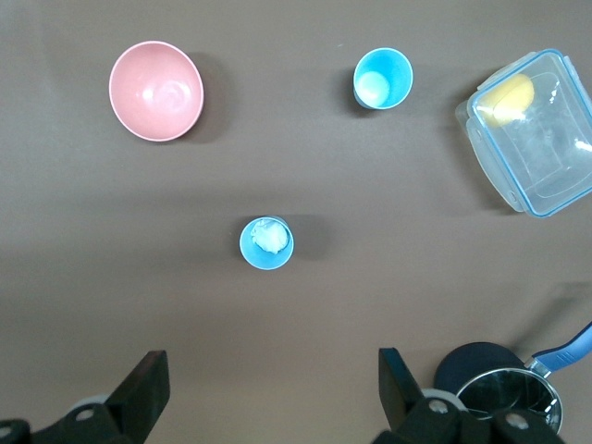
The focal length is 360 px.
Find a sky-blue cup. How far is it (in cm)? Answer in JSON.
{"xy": [383, 74], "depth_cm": 52.7}
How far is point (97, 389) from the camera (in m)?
0.649
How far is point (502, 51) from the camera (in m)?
0.529
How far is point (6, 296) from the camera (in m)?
0.619
